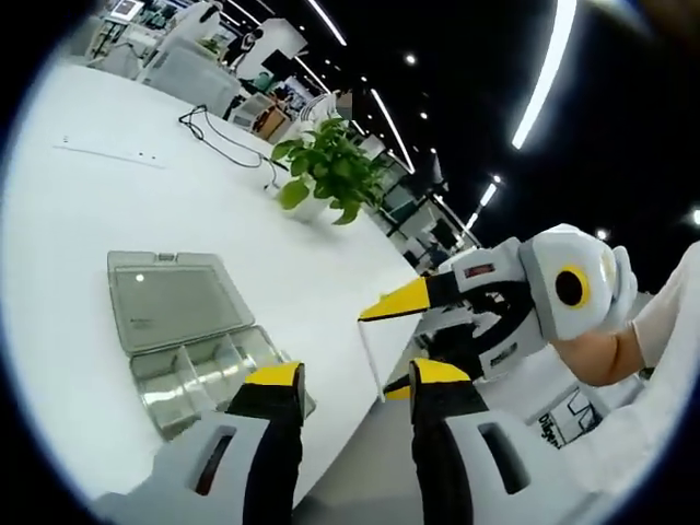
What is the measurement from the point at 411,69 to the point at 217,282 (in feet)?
14.35

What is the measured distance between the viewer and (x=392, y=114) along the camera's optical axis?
174.78 inches

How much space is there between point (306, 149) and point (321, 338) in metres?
0.50

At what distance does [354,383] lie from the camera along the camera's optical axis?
360 millimetres

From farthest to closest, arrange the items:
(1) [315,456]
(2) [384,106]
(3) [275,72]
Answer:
(2) [384,106]
(3) [275,72]
(1) [315,456]

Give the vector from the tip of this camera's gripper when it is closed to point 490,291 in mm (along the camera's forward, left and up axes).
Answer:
(29, -94, 37)

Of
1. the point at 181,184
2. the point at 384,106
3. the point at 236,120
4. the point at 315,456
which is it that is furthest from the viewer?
the point at 384,106

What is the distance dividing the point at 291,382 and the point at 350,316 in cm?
44.3

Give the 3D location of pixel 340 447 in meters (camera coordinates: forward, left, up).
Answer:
(0.232, 0.019, -0.248)

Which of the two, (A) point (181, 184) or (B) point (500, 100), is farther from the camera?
(B) point (500, 100)

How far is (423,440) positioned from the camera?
0.06m

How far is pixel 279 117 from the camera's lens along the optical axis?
3.78 metres

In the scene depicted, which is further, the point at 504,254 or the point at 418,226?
the point at 418,226

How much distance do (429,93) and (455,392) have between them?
14.762ft

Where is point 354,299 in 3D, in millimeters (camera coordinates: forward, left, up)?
(607, 0, -101)

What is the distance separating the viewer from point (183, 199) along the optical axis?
32.2 centimetres

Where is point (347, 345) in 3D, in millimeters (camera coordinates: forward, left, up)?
(428, 15, -163)

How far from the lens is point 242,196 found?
0.50m

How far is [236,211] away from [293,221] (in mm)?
215

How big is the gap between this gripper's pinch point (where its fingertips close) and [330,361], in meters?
0.27

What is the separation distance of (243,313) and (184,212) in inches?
8.68

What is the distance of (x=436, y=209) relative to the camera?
526.6 centimetres

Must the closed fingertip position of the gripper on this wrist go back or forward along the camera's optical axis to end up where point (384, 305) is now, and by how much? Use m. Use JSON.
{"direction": "forward", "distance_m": 0.028}

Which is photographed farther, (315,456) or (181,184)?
(181,184)

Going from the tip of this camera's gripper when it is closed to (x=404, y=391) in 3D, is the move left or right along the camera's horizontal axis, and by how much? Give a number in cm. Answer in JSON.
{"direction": "right", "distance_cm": 2.9}

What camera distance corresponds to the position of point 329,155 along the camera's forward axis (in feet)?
1.93

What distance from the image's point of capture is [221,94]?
29.09 inches
